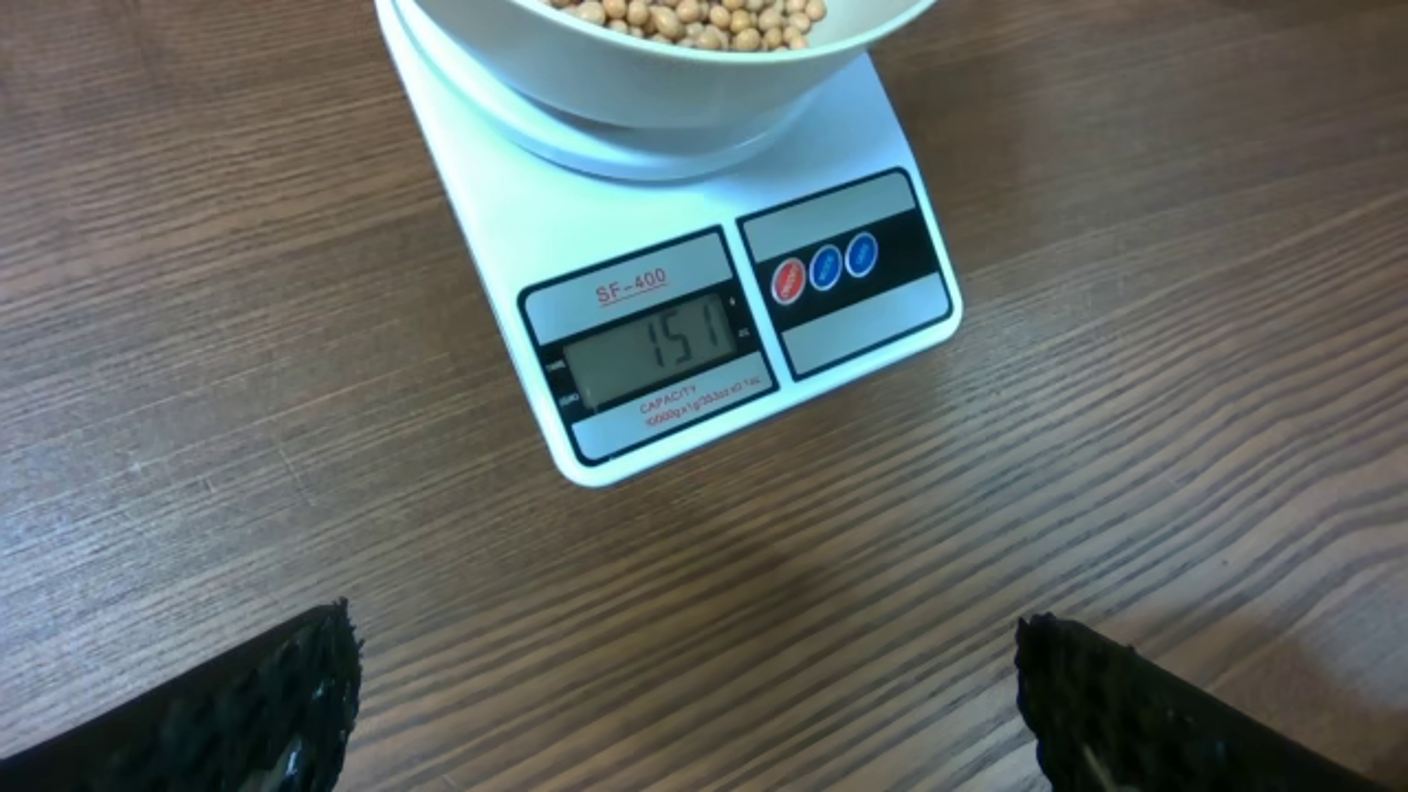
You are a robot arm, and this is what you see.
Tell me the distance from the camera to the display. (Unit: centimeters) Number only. 21.9
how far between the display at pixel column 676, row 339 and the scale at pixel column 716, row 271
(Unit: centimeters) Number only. 2.5
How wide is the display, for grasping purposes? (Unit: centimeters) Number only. 2.0
